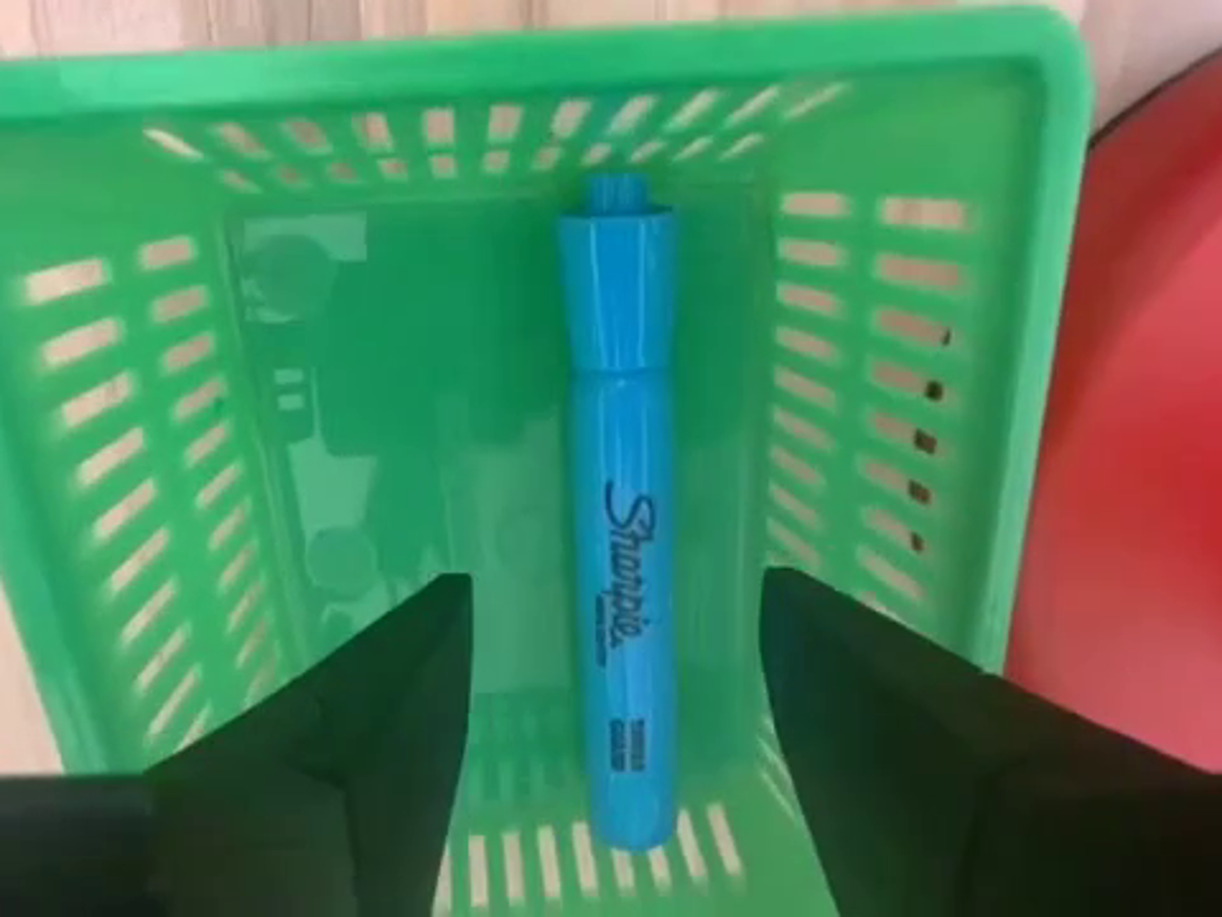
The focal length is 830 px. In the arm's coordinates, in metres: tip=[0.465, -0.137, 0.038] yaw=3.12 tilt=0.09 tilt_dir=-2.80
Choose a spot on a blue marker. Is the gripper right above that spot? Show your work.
Blue marker: at (619, 513)
Spot straight below the gripper: (595, 530)
Error right in the picture ≈ 0.003 m
Error up in the picture ≈ 0.003 m
Picture right, in the arm's axes = (cos(yaw), sin(yaw)) = (cos(3.12), sin(3.12)) = (-1.000, 0.022)
Picture up, in the arm's axes = (-sin(yaw), cos(yaw)) = (-0.022, -1.000)
Move = error right × picture right + error up × picture up = 0.003 × (-1.000, 0.022) + 0.003 × (-0.022, -1.000) = (-0.003, -0.003) m
Target = tip + move = (0.465, -0.137) + (-0.003, -0.003) = (0.462, -0.140) m
Distance to move = √((-0.003)² + (-0.003)²) = 0.004 m
Lined up (within 0.02 m)? 0.004 < 0.02, so yes
